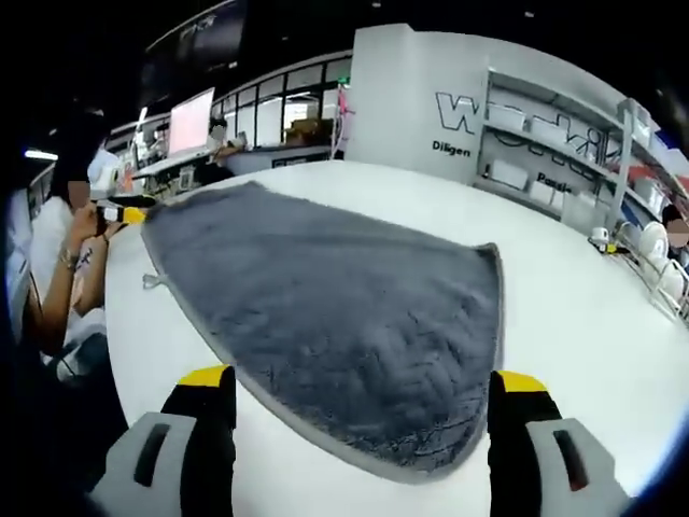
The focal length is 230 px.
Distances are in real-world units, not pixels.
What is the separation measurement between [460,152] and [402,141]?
71.2cm

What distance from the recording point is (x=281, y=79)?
3319 mm

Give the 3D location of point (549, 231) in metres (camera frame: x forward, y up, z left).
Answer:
(0.529, 0.122, -0.627)

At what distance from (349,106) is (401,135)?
0.771 metres

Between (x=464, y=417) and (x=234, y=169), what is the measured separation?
315.4 cm

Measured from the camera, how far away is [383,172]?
2.979ft

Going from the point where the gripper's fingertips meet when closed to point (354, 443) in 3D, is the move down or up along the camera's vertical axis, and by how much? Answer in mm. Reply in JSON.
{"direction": "down", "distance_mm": 46}

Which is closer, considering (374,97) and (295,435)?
(295,435)

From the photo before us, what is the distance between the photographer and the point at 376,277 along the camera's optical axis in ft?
0.809

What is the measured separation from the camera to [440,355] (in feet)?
0.528

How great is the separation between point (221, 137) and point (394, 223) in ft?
9.953

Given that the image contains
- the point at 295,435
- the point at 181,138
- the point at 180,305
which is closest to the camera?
the point at 295,435

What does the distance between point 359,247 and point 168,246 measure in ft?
1.029

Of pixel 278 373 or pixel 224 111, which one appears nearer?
pixel 278 373

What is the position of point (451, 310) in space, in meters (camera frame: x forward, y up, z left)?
(0.205, -0.041, -0.094)

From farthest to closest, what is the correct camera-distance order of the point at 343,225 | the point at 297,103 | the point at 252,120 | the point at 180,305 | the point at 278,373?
the point at 252,120 > the point at 297,103 > the point at 343,225 > the point at 180,305 > the point at 278,373

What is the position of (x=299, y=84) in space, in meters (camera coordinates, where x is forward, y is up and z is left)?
(3.214, 3.546, 1.068)

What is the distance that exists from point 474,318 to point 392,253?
5.31 inches

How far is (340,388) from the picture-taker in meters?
0.136

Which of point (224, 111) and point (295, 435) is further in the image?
point (224, 111)

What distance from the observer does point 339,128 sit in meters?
2.439

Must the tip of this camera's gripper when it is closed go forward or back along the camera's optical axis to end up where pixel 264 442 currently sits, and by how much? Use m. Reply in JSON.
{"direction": "back", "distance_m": 0.028}

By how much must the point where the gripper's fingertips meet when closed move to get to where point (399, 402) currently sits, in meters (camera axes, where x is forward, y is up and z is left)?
(0.000, -0.031, -0.018)

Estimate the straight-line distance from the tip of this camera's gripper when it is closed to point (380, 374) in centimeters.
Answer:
2.7

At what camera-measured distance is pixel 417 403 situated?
0.127m

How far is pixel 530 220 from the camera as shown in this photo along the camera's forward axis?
0.586m

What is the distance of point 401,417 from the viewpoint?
0.119m
